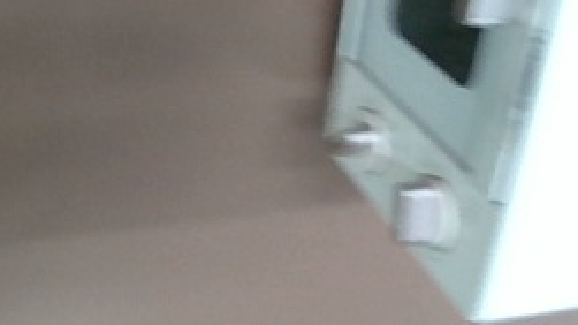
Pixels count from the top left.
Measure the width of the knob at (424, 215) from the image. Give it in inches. 1.2 inches
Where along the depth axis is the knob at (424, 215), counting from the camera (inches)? 16.8 inches
